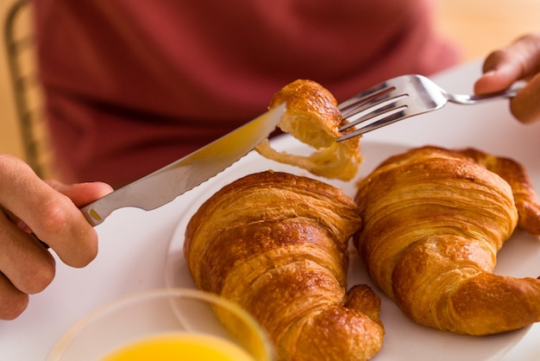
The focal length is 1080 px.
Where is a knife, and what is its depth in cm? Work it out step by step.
Position in the image: (186, 169)
Opposite edges: (88, 221), (285, 107)
Apparent size = sqrt((285 - 88)^2 + (221 - 107)^2) = 228 px
Real size ≈ 11.5 cm
Distance from the camera = focal length * real size / apparent size = 1080 * 11.5 / 228 = 54.5 cm
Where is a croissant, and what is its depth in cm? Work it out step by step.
Position in the image: (314, 132)
Opposite edges: (285, 86), (345, 180)
Apparent size = sqrt((345 - 285)^2 + (180 - 86)^2) = 112 px
Real size ≈ 5.8 cm
Distance from the camera = focal length * real size / apparent size = 1080 * 5.8 / 112 = 55.9 cm
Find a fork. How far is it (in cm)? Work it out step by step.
Position in the image: (403, 102)
Opposite edges: (342, 112), (522, 86)
Apparent size = sqrt((522 - 342)^2 + (112 - 86)^2) = 182 px
Real size ≈ 10.1 cm
Distance from the camera = focal length * real size / apparent size = 1080 * 10.1 / 182 = 59.9 cm
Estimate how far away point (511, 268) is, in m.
0.561
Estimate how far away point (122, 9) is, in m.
0.791
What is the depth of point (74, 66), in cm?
84.2
